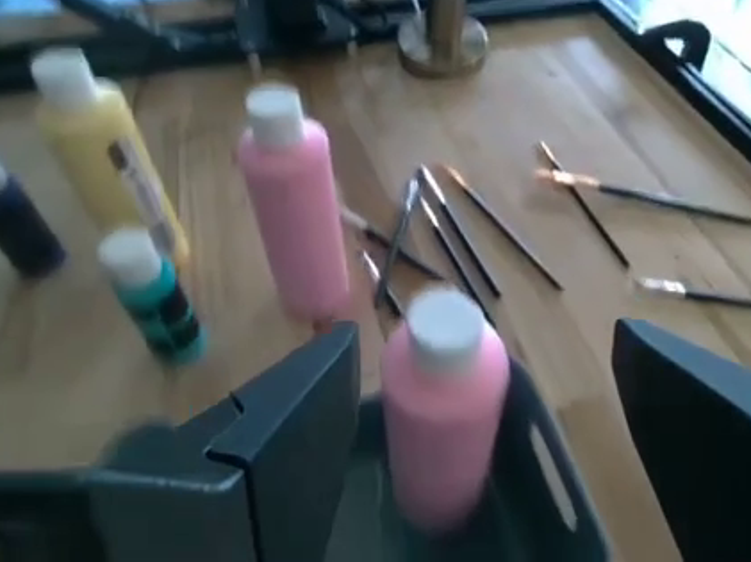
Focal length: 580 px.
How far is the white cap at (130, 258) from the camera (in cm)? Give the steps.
Physical span ≈ 3.2 cm
Edge pixels: (116, 232), (144, 284)
Apparent span = √((144 − 116)² + (284 − 232)²) = 59 px
Distance from the camera = focal length × physical span ÷ apparent span = 580 × 3.2 ÷ 59 = 31.5 cm
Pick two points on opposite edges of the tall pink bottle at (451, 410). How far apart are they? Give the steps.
Physical span ≈ 4.5 cm
Edge pixels: (384, 410), (502, 410)
Apparent span = 502 − 384 = 118 px
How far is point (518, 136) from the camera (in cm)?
54.4
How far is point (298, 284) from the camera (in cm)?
37.1
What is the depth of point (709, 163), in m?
0.522
